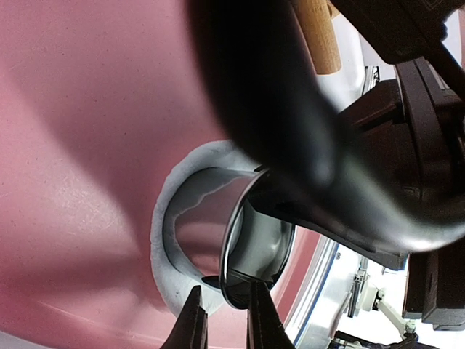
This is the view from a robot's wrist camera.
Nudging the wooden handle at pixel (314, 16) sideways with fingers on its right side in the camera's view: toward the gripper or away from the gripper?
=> Toward the gripper.
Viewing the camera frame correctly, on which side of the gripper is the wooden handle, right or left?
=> Right.
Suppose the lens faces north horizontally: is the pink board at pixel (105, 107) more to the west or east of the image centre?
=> West.
